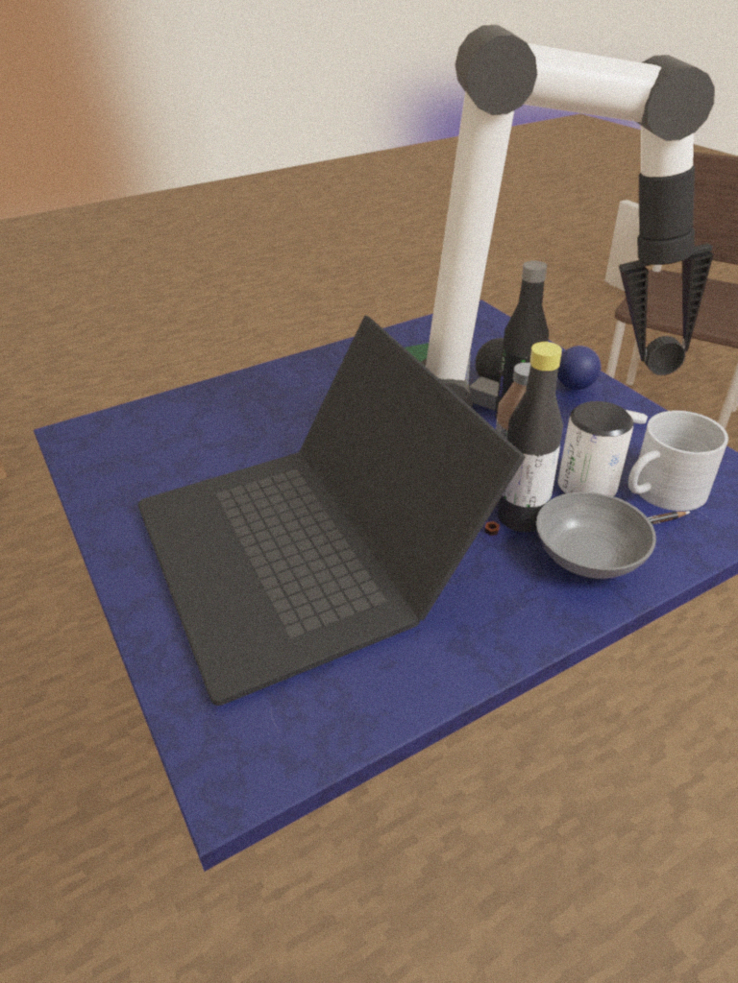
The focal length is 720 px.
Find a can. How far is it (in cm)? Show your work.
Location: (595, 448)
Edges: (588, 491), (605, 401)
Apparent size = √((605 − 588)² + (491 − 401)²) = 92 px
True size ≈ 11.2 cm
Distance = focal length × true size ÷ apparent size = 720 × 11.2 ÷ 92 = 87.7 cm
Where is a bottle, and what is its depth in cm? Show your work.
Location: (534, 441)
Edges: (508, 433), (560, 440)
Apparent size = √((560 − 508)² + (440 − 433)²) = 52 px
True size ≈ 5.7 cm
Distance = focal length × true size ÷ apparent size = 720 × 5.7 ÷ 52 = 78.9 cm
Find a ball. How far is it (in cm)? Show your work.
Location: (578, 368)
Edges: (579, 346), (579, 389)
Apparent size = 389 − 346 = 43 px
True size ≈ 6.4 cm
Distance = focal length × true size ÷ apparent size = 720 × 6.4 ÷ 43 = 107.2 cm
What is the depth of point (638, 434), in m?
1.027
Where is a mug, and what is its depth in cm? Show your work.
Location: (676, 468)
Edges: (661, 507), (694, 413)
Apparent size = √((694 − 661)² + (507 − 413)²) = 100 px
True size ≈ 12.8 cm
Distance = focal length × true size ÷ apparent size = 720 × 12.8 ÷ 100 = 92.2 cm
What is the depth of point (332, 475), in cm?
92.1
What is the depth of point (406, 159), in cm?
532.1
